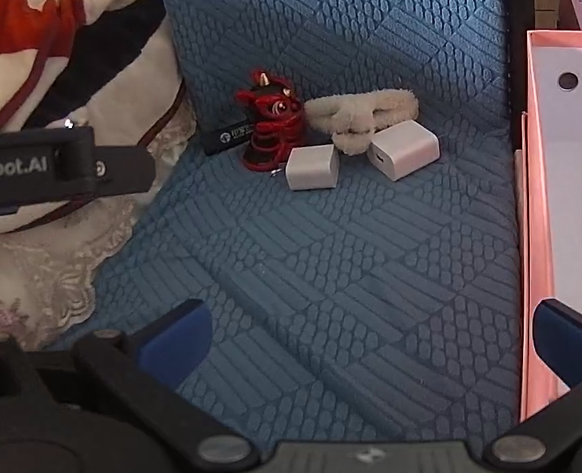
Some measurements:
**Question:** What is the distance between the camera and the spot at pixel (557,352)? Roughly is fine. Don't use digits.
**Answer:** Ten centimetres.

**Question:** What is the distance between the camera and the spot at pixel (447,232)? Roughly is fine. Don't use digits.
**Answer:** Thirty-eight centimetres.

**Question:** What is the distance between the camera and the spot at pixel (368,188)? Roughly is fine. Don't use digits.
**Answer:** Forty-four centimetres.

**Question:** What is the distance between the camera and the spot at pixel (527,38)? Roughly is fine. Don't use digits.
**Answer:** Thirty-seven centimetres.

**Question:** What is the distance between the camera and the spot at pixel (524,211)? Roughly is fine. Don't use digits.
**Answer:** Thirty-seven centimetres.

**Question:** What is the distance between the camera and the spot at pixel (402,114)? Roughly is fine. Don't use digits.
**Answer:** Forty-six centimetres.

**Question:** From where this photo was taken, how far away is the spot at pixel (105,134)? Roughly is fine. Don't use digits.
**Answer:** Forty-five centimetres.

**Question:** What is the distance between the spot at pixel (524,211) and the spot at pixel (402,114), measured point to point? Roughly is fine. Don't use digits.
**Answer:** Fifteen centimetres.

